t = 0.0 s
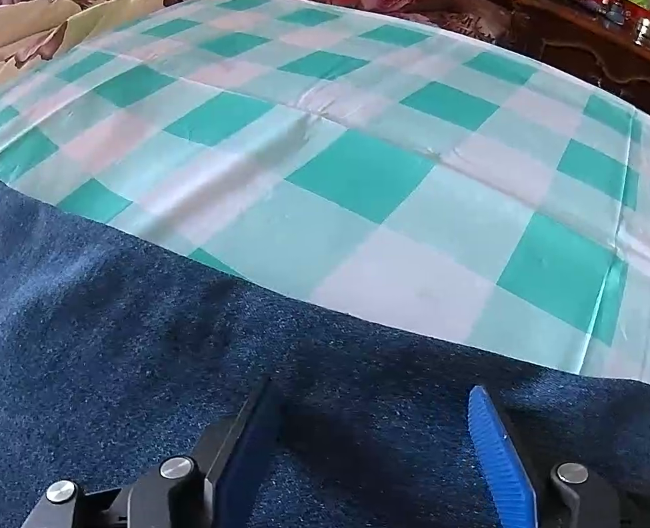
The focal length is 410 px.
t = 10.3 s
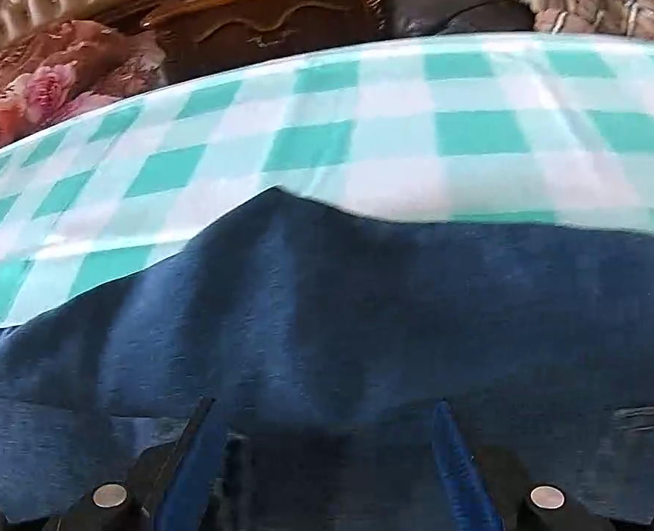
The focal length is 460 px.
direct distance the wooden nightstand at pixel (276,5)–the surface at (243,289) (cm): 91.4
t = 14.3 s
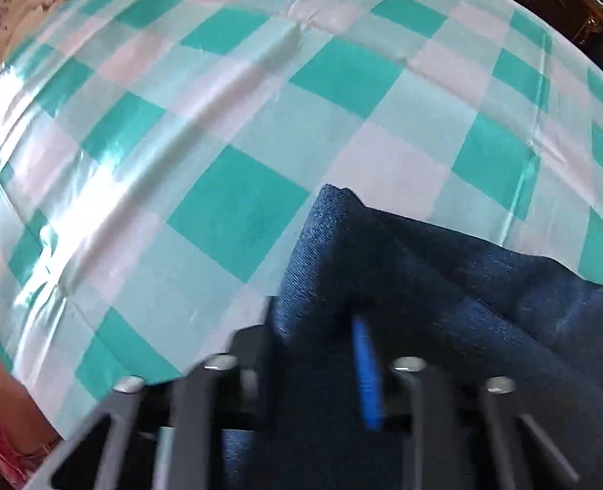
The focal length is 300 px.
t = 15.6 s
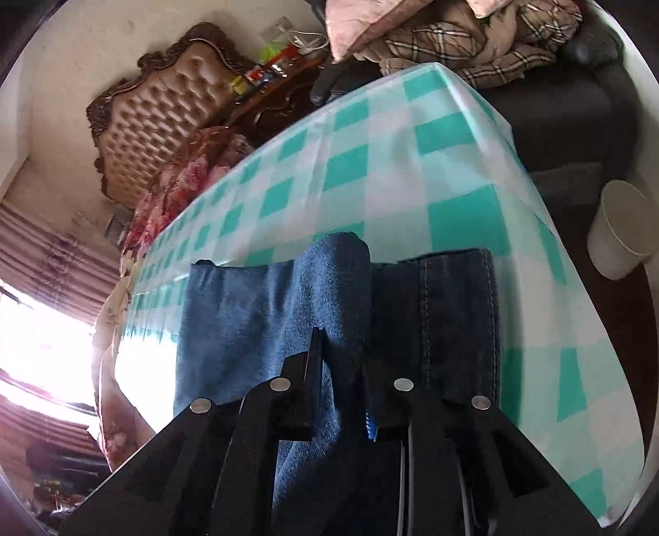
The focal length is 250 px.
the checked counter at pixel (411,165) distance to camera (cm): 21.0
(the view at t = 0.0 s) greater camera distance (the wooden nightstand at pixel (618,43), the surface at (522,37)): surface at (522,37)
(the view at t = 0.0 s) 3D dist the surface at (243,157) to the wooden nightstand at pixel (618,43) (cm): 89.8
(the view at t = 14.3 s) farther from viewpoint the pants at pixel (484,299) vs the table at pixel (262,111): table
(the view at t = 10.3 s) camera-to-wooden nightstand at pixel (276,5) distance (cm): 88.7
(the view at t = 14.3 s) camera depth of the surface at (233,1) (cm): 18.9
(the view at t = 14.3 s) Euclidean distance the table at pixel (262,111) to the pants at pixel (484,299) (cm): 15.4
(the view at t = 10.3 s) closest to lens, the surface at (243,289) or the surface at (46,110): surface at (243,289)
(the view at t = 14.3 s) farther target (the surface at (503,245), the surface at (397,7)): surface at (397,7)
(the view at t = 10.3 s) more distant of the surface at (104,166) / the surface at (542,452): surface at (104,166)
